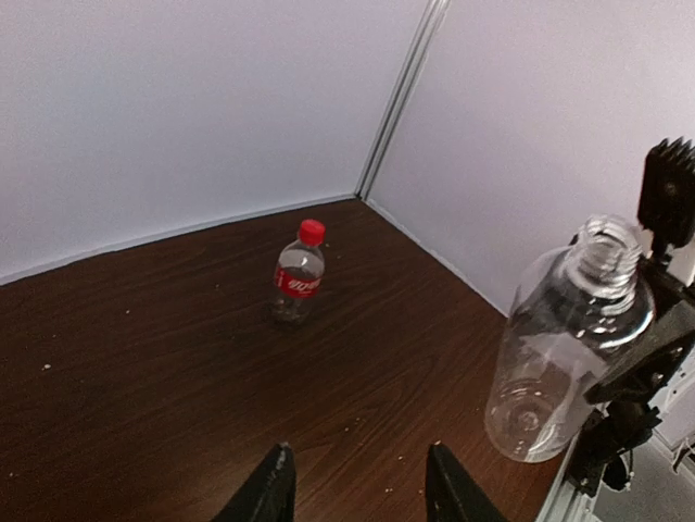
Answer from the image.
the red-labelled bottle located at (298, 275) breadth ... 64 mm
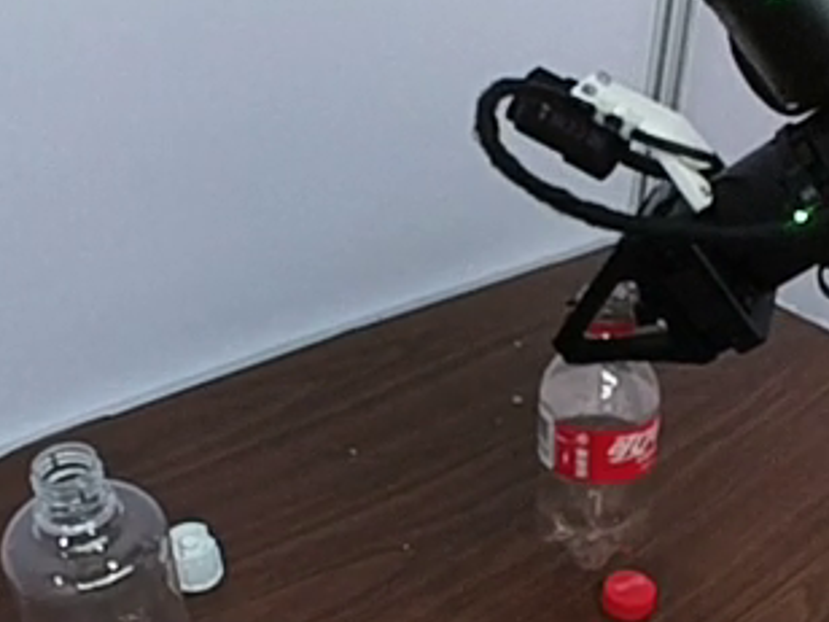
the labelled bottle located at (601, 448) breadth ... 57 mm
